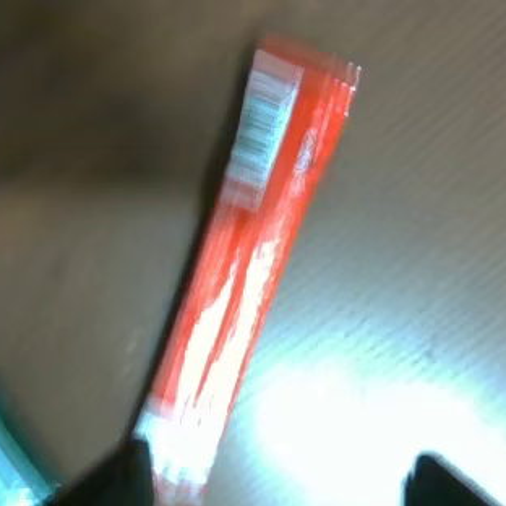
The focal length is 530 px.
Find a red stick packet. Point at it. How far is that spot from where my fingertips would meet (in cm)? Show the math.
Where the fingertips would meet: at (265, 479), depth: about 9.5 cm
Red stick packet: at (300, 91), depth: about 16.1 cm
Forward = object depth - fingertip depth = 16.1 - 9.5 = 6.6 cm
Right of the fingertips: about 1.0 cm
Down from the fingertips: about -9.5 cm
Total distance = sqrt(forward^2 + right^2 + down^2) = sqrt(6.6^2 + 1.0^2 + (-9.5)^2) = 11.6 cm
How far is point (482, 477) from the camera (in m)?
0.21
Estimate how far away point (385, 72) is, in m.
0.17
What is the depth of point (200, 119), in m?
0.17
